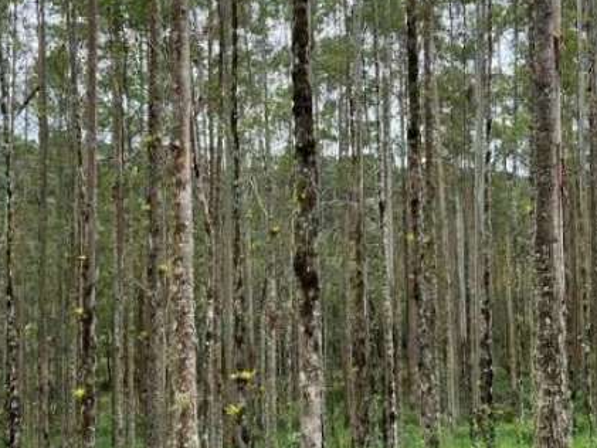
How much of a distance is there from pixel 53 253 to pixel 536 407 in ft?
84.6

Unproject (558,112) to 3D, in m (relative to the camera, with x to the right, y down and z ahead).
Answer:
(2.17, -0.93, 7.41)

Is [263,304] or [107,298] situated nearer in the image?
[263,304]

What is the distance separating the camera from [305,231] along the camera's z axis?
7.57 meters

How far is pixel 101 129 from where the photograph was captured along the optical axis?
24.1 m

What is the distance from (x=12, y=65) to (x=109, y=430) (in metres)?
14.0

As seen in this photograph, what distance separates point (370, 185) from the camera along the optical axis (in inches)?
1363

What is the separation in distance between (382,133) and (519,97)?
1007cm

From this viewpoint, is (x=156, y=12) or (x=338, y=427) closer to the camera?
(x=156, y=12)

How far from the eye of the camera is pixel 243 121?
66.6 ft

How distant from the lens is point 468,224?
29560 mm

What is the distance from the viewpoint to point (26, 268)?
2937 centimetres

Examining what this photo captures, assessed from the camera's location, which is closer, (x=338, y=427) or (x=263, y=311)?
(x=263, y=311)

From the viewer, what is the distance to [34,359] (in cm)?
3258

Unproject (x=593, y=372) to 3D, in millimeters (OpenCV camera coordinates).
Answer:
(6311, 3165, 19232)

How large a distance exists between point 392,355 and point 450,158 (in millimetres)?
17461

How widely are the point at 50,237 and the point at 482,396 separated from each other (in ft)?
66.3

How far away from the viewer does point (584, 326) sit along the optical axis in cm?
1996

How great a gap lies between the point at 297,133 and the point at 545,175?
2102mm

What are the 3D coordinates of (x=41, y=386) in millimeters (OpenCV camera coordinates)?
(-6428, 4064, 21962)

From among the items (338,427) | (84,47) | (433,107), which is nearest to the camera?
(433,107)

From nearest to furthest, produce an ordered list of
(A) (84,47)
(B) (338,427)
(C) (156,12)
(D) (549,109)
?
(D) (549,109), (C) (156,12), (A) (84,47), (B) (338,427)

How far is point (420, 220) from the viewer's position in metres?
12.7
